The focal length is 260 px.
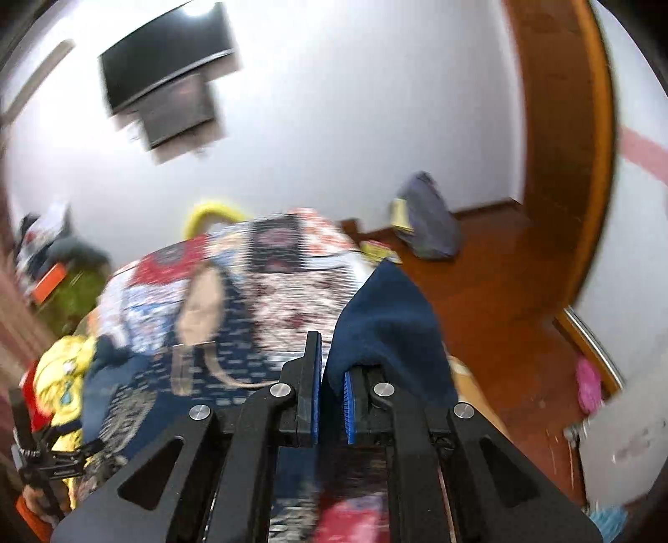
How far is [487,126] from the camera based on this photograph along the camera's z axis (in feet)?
3.87

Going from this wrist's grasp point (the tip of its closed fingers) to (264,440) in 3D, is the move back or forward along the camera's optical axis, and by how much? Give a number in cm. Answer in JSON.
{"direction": "back", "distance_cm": 7.4}

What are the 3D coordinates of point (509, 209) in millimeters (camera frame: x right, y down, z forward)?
(1391, -512, 1554)

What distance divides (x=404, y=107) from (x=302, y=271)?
3.652 ft

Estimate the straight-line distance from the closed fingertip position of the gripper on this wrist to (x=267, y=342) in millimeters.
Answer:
357

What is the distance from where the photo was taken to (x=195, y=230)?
4.201 ft

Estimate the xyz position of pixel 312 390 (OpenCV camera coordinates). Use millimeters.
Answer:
(-5, 38, 80)

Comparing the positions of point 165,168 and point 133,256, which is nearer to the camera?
point 165,168

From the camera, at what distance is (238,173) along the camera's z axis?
1.18 m

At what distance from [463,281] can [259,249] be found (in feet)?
3.25

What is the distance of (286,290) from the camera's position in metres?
0.55

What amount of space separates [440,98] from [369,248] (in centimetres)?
97.5

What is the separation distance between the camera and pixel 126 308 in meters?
0.53

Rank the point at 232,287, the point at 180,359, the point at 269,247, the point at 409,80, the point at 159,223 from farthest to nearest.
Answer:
the point at 159,223 → the point at 409,80 → the point at 269,247 → the point at 232,287 → the point at 180,359

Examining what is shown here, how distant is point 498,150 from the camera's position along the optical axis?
4.220 feet

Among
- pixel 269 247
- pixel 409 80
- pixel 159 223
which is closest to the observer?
pixel 269 247

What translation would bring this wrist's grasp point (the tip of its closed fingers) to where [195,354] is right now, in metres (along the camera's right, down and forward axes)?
(-0.222, 0.094, 0.251)

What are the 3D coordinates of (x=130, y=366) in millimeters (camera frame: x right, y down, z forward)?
(-476, 218, 464)

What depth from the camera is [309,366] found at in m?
0.09

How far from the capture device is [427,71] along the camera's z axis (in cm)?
96.8

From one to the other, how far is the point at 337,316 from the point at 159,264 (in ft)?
1.79

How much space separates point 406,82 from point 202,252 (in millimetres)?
1260

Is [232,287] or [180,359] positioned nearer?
[180,359]

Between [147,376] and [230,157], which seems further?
[230,157]

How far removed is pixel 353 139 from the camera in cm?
117.7

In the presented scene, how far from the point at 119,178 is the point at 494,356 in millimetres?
1996

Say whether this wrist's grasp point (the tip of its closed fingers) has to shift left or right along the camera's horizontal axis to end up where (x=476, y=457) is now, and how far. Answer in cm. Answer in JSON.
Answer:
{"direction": "right", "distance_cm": 3.7}
